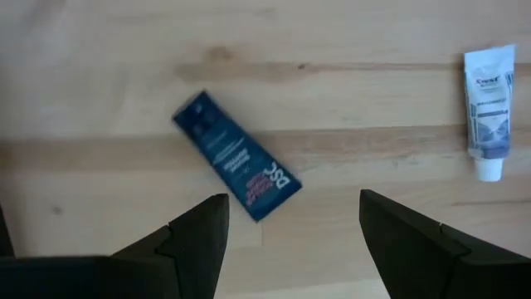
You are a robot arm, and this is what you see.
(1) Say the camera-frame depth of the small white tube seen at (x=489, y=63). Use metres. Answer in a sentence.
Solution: In this image, the depth of the small white tube seen at (x=489, y=63) is roughly 0.198 m.
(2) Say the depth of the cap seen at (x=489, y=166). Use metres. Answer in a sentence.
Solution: In this image, the depth of the cap seen at (x=489, y=166) is roughly 0.211 m.
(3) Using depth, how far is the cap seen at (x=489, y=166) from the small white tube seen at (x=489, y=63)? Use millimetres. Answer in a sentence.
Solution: A straight line from the cap seen at (x=489, y=166) to the small white tube seen at (x=489, y=63) would be 79 mm long.
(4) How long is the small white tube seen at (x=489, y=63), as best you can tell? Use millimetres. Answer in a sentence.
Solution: Taking its longest dimension, the small white tube seen at (x=489, y=63) measures about 103 mm.
